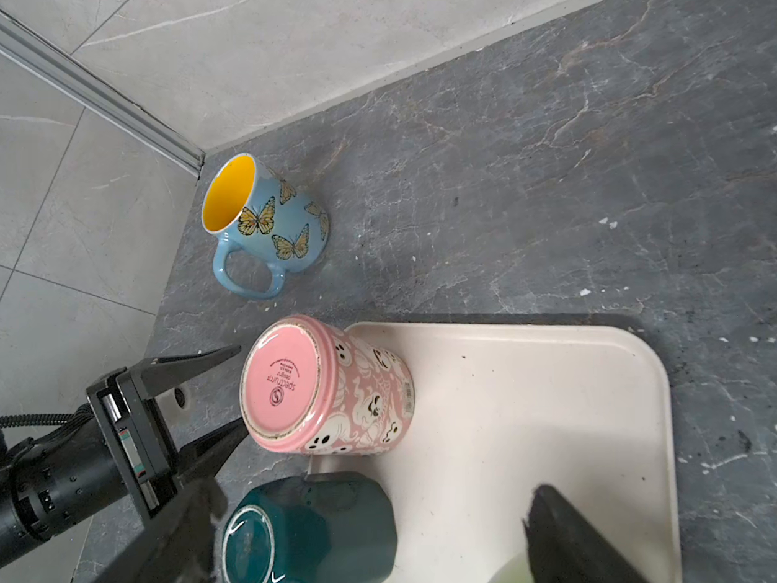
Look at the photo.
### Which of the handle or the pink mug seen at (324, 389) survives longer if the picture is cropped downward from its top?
the pink mug

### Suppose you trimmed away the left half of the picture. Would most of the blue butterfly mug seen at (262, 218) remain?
no

